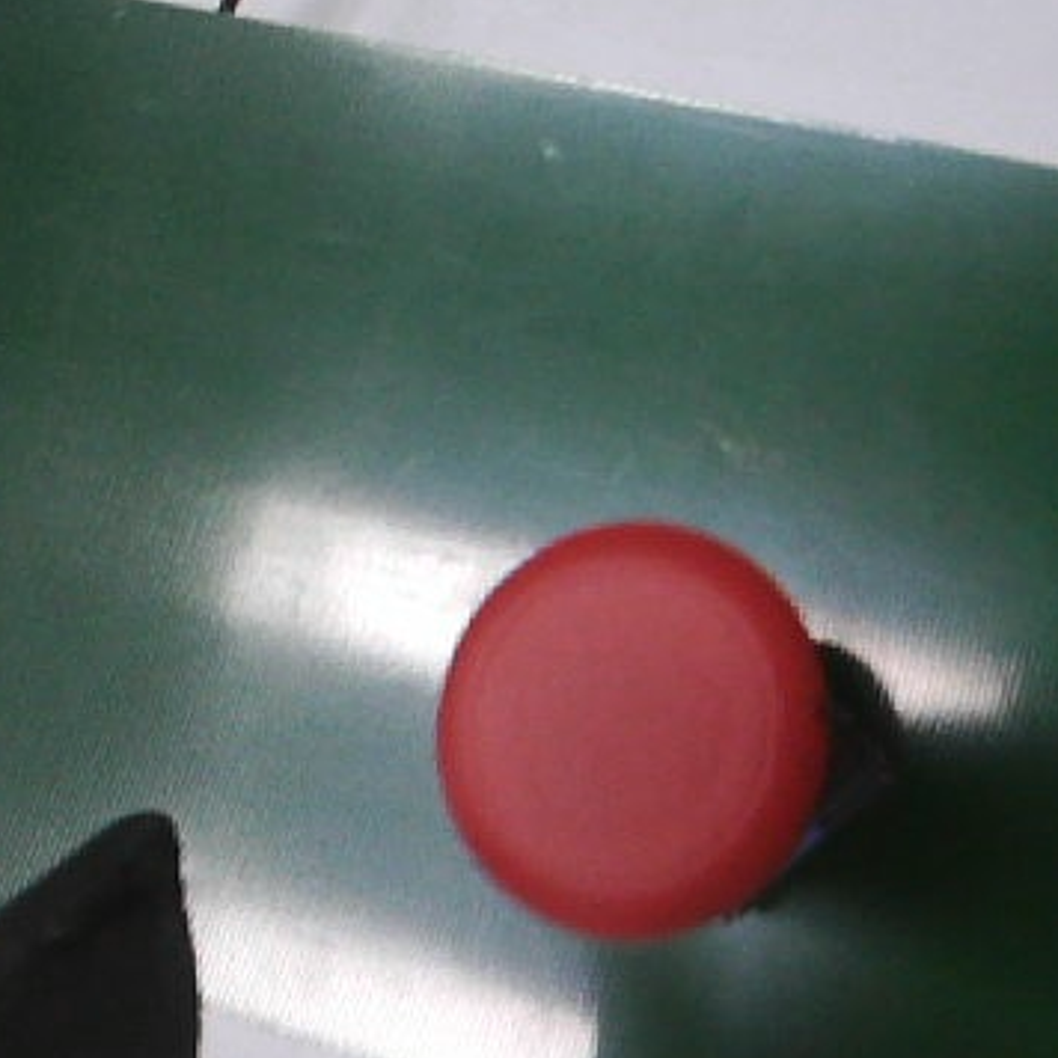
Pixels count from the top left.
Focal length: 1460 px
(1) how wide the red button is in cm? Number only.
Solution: 3
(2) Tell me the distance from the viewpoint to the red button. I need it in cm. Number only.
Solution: 11
